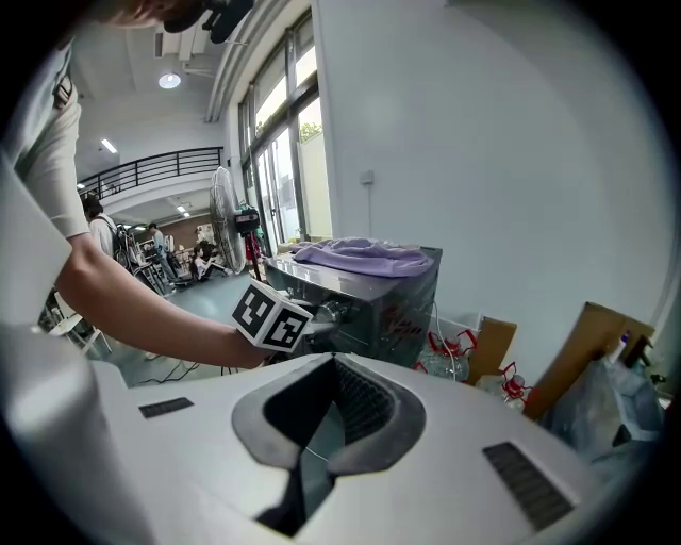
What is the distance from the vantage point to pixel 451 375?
48.5 centimetres

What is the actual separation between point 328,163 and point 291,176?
47.97 inches

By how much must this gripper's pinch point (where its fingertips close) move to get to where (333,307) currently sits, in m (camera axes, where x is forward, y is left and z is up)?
(0.230, 0.003, -0.018)

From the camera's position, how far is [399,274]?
35.8 centimetres

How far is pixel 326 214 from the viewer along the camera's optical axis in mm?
1870

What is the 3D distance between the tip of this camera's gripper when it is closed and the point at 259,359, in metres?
0.166

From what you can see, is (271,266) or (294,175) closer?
(271,266)

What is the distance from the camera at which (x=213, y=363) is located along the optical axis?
182 millimetres

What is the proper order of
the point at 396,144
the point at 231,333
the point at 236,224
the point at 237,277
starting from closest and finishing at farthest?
the point at 231,333 → the point at 396,144 → the point at 236,224 → the point at 237,277

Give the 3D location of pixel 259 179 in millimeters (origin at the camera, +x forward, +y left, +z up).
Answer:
(2820, 1612, 1932)

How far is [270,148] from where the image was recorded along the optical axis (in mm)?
2213

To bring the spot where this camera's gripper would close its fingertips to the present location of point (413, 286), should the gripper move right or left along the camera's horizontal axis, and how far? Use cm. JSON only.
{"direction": "right", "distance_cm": 20.4}

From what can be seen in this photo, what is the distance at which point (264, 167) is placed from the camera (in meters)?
2.529

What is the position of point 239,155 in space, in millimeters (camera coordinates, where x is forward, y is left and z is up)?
(3108, 2445, 2942)

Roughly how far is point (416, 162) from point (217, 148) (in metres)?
5.541

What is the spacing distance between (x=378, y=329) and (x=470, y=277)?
0.749 m

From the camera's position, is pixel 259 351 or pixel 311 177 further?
pixel 311 177

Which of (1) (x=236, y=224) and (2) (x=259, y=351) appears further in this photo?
(1) (x=236, y=224)

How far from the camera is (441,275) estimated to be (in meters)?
0.834

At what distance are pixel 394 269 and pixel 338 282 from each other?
13.3 centimetres

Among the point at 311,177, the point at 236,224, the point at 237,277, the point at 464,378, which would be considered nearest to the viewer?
the point at 464,378

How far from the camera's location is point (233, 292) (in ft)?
7.496

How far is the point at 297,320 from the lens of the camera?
0.203m

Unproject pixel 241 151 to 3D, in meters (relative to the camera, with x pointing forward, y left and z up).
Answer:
(3.067, 2.413, 3.041)

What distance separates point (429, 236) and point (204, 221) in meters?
6.135

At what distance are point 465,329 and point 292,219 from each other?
8.217 feet

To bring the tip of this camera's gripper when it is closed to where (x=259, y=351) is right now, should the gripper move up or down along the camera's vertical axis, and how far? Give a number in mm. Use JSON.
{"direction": "down", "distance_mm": 59}
